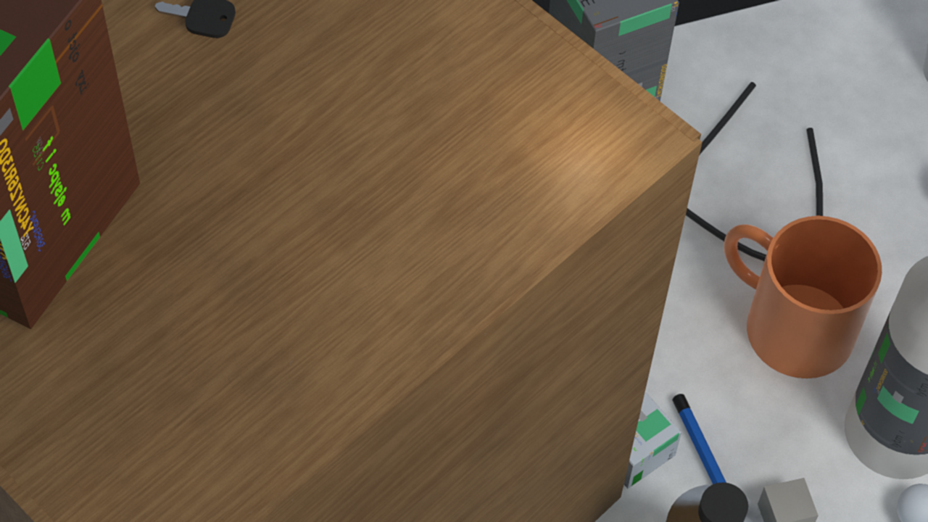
| the point at [689, 517] z distance from camera | 4.0ft. |
| camera depth of the mug located at [815, 279] | 4.7ft. |
| the point at [631, 64] or the key located at [203, 16] in front | The key located at [203, 16]. |
